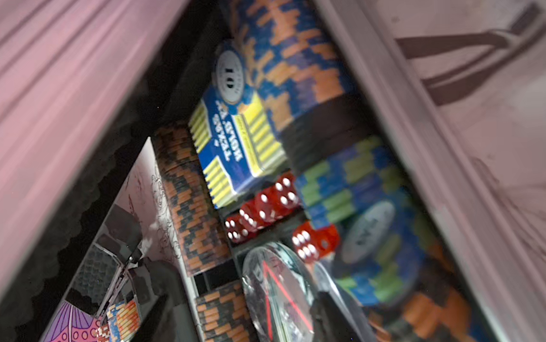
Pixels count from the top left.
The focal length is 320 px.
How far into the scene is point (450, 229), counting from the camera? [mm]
102 millimeters

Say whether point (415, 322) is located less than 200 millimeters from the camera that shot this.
Yes

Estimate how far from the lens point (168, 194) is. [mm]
242 millimeters

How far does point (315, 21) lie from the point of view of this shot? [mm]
128 millimeters

